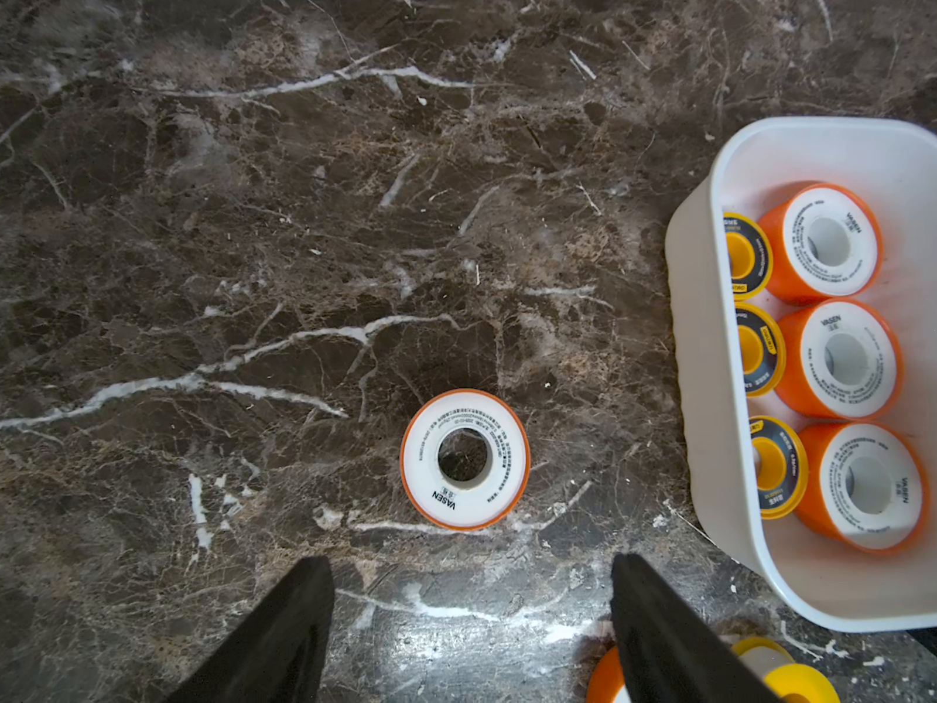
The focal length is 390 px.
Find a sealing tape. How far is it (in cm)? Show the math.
Pixel: (822, 228)
Endpoints: (808, 187), (832, 296)
Span in the image = sqrt((832 - 808)**2 + (296 - 187)**2) = 112 px
Real span ~ 6.8 cm
Distance = focal length * real span / span in the image = 390 * 6.8 / 112 = 23.7 cm
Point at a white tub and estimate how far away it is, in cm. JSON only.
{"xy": [826, 567], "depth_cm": 22.6}
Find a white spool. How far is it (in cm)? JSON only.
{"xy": [869, 470], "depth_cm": 23.8}
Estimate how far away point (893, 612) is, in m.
0.188
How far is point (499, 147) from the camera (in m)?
0.269
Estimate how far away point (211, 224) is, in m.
0.244
